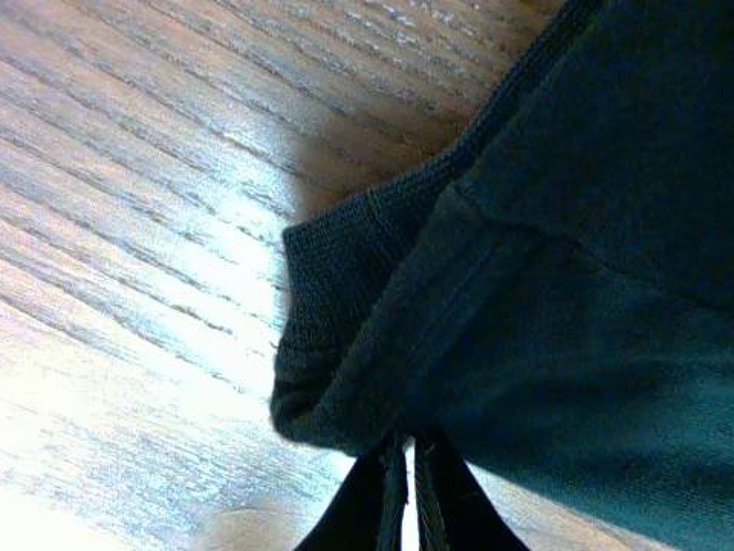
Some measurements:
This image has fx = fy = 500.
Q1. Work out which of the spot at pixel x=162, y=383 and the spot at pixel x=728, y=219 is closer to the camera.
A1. the spot at pixel x=728, y=219

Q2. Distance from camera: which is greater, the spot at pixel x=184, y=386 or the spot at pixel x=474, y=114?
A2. the spot at pixel x=184, y=386

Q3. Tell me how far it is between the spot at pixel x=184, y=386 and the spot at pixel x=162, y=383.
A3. roughly 0.4 centimeters

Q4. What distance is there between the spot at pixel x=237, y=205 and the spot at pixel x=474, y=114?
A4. roughly 4.1 centimeters

